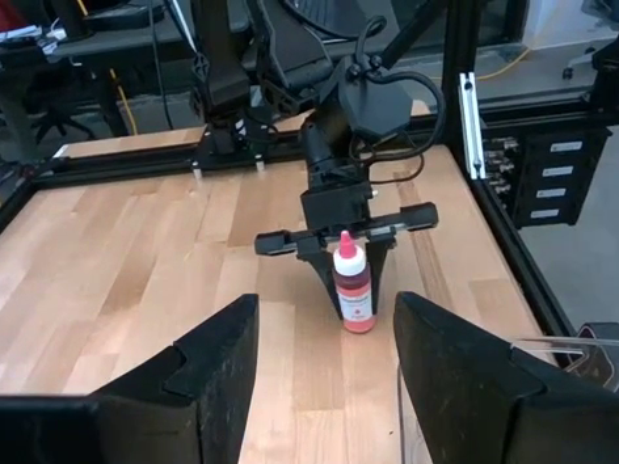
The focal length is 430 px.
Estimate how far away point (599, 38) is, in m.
2.962
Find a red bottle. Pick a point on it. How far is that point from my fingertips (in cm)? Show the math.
Where the fingertips would meet: at (331, 314), depth ≈ 11.0 cm
Red bottle: at (350, 274), depth ≈ 37.4 cm
Ahead = object depth − fingertip depth = 37.4 − 11.0 = 26.4 cm
Right of the fingertips ≈ 4.1 cm
Down from the fingertips ≈ 1.1 cm
Distance = √(ahead² + right² + down²) = √(26.4² + 4.1² + 1.1²) = 26.7 cm
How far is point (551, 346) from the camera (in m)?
0.364
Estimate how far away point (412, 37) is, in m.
0.577
